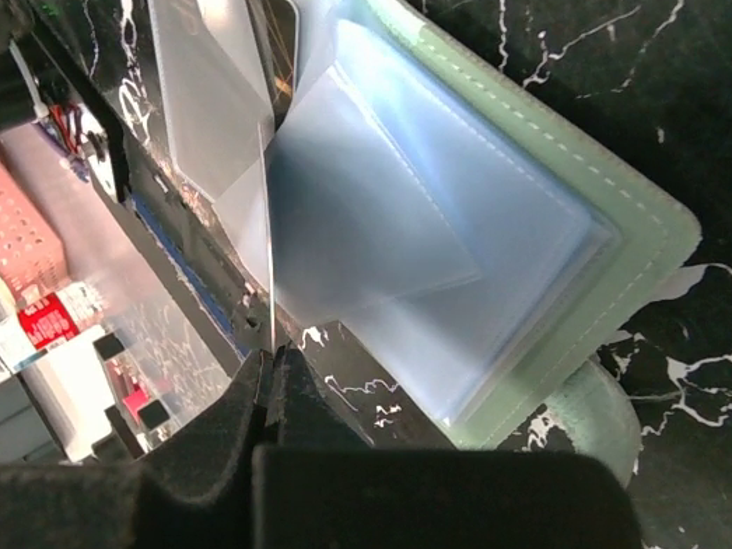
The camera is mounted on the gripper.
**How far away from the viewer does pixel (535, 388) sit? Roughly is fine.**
That's 13 centimeters.

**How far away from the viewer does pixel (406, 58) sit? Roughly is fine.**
That's 11 centimeters.

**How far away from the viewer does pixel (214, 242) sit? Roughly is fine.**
That's 28 centimeters.

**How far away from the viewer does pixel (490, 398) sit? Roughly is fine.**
That's 15 centimeters.

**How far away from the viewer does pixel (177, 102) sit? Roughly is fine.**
That's 18 centimeters.

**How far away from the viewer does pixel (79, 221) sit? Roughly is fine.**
That's 53 centimeters.

